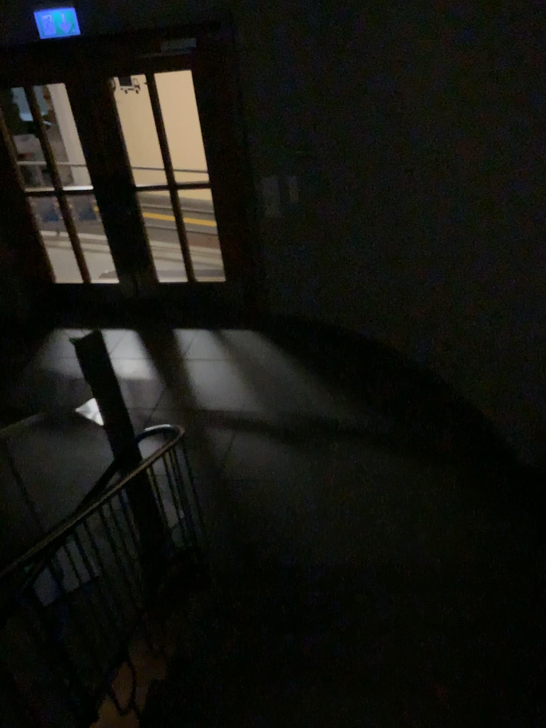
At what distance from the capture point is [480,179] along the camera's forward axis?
11.1ft

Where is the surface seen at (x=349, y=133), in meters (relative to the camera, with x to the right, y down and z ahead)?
(0.53, -1.52, 4.18)

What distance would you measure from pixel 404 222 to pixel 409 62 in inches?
39.0

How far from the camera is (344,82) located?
13.2ft

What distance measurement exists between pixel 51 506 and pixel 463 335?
286 centimetres

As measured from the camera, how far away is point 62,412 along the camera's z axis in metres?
4.70

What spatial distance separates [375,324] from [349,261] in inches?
21.2

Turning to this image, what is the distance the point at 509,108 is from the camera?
9.92 ft

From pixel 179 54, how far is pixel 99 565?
3.76 m

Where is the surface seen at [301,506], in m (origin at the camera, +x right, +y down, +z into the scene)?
(0.18, 0.89, 3.63)

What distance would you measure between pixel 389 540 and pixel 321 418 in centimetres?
116

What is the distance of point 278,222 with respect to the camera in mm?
4996

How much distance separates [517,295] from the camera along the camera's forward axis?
11.1 ft

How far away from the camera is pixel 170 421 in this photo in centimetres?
439

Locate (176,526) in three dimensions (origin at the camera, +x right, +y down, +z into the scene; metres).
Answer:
(-0.54, 0.97, 3.48)

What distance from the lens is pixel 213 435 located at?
426cm

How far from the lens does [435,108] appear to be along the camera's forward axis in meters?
3.52
